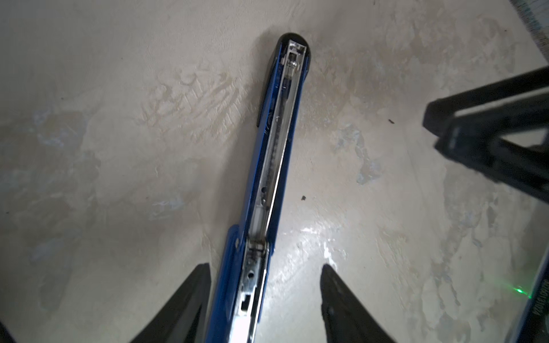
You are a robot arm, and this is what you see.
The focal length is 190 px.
Estimate how far from the lens the spot at (x=108, y=130) is.
(a) 20.0cm
(b) 13.0cm
Answer:
b
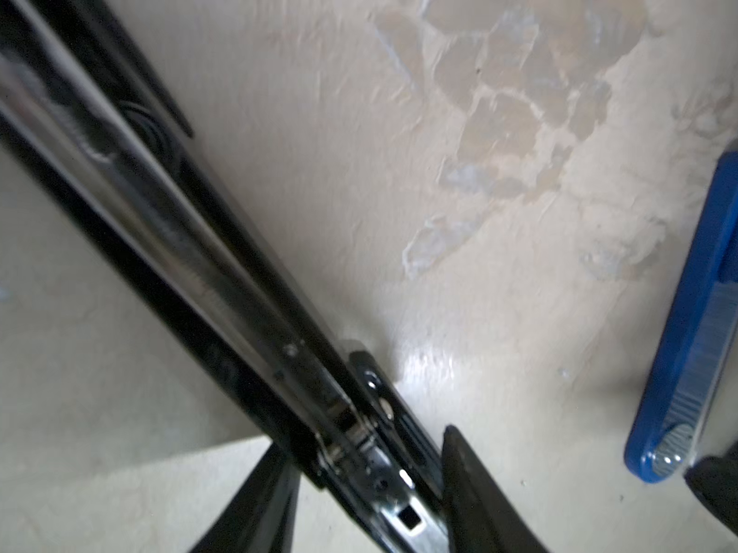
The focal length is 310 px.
Estimate how far from the lens the spot at (x=331, y=118) is.
(a) 8.4cm
(b) 5.8cm
Answer:
a
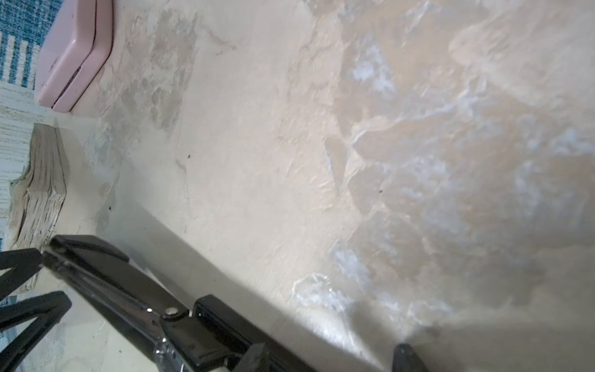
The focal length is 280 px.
Estimate how far from the lens the spot at (x=387, y=210) is.
(a) 5.7cm
(b) 10.1cm
Answer:
b
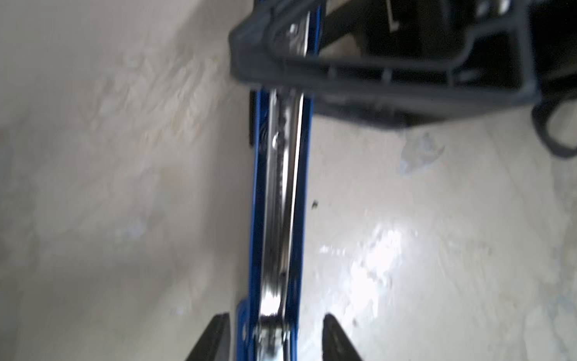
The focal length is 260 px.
Estimate how far from the lens the spot at (x=243, y=286) is.
(a) 21.7cm
(b) 14.3cm
Answer:
b
